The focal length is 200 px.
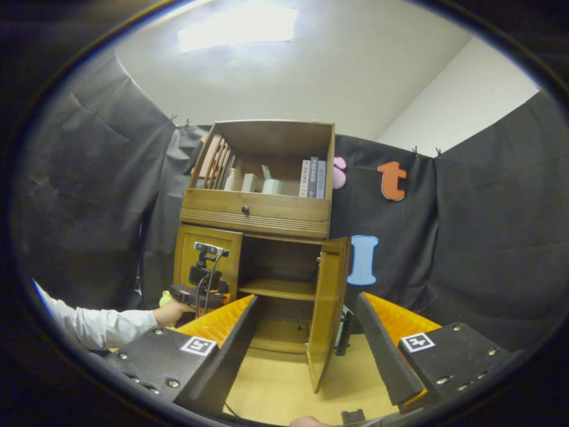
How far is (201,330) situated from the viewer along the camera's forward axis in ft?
0.281

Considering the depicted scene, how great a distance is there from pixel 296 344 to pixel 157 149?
1453mm

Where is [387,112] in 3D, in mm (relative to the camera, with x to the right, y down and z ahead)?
(1379, -1624, 2004)

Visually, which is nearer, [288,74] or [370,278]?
[370,278]

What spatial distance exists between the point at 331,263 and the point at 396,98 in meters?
2.610

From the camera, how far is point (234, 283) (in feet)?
2.000

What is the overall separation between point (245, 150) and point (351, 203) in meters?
0.743

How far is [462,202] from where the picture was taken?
72.5 cm

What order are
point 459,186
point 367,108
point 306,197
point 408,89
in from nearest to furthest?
point 306,197 < point 459,186 < point 408,89 < point 367,108

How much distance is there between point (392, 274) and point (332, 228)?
462 mm

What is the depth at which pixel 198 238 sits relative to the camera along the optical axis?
64.8 cm

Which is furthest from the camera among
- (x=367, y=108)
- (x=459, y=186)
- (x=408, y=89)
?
(x=367, y=108)

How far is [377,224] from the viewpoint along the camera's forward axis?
995mm

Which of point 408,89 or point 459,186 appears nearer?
point 459,186

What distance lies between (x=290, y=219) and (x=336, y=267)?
0.954 ft

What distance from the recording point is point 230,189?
0.965 meters

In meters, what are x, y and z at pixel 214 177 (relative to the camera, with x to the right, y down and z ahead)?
(-0.404, -0.233, 1.028)

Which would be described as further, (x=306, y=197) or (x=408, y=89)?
(x=408, y=89)

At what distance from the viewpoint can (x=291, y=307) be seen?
0.957 m

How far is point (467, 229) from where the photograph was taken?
0.652 meters

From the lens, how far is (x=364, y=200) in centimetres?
105.5

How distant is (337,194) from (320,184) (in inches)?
9.98

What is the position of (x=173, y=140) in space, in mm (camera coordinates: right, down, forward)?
(-797, -582, 1089)
